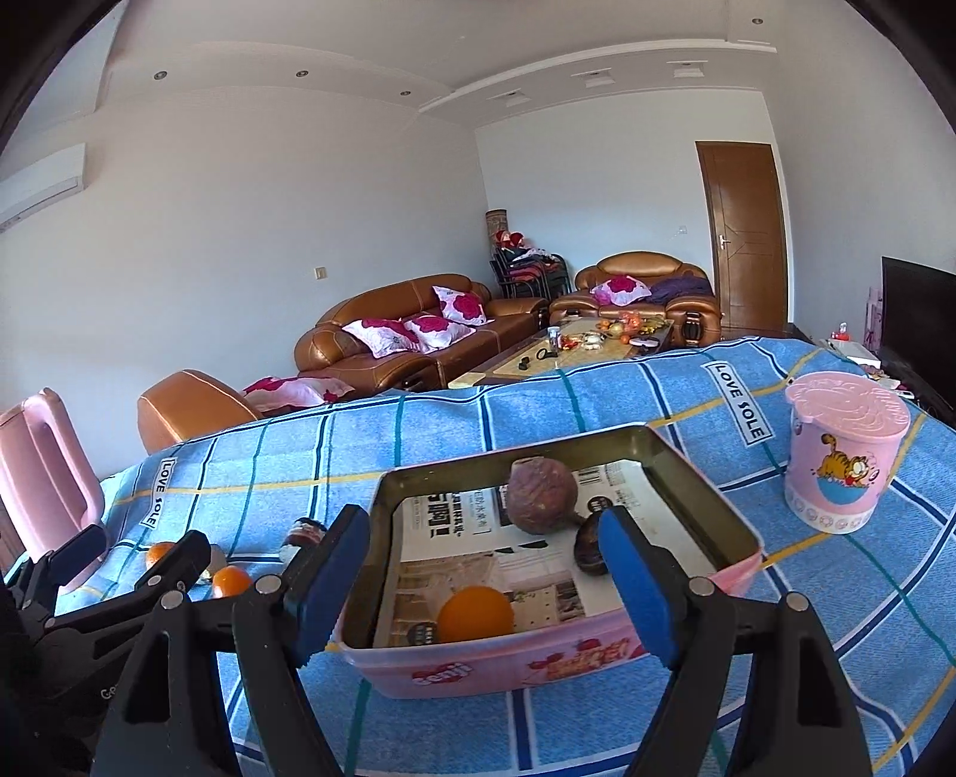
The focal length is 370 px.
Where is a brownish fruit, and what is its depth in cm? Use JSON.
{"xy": [542, 486], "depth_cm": 21.4}
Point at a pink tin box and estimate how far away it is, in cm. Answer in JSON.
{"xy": [592, 643], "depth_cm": 12.5}
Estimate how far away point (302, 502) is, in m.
0.290
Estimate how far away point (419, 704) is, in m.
0.134
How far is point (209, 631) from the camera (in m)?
0.056
